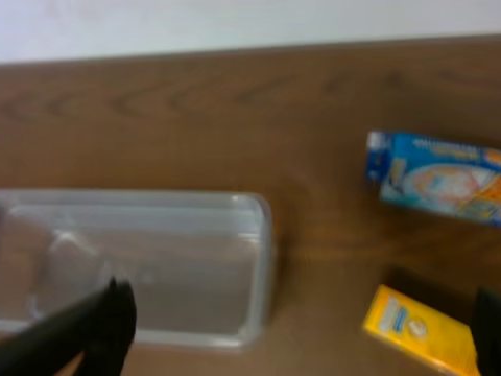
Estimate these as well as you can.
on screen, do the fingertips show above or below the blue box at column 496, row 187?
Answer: below
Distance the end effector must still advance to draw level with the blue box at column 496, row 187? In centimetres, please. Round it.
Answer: 22 centimetres
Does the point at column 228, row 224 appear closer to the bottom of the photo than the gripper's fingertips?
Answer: no
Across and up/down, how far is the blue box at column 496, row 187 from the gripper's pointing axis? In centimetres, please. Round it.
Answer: right: 18 centimetres, down: 6 centimetres
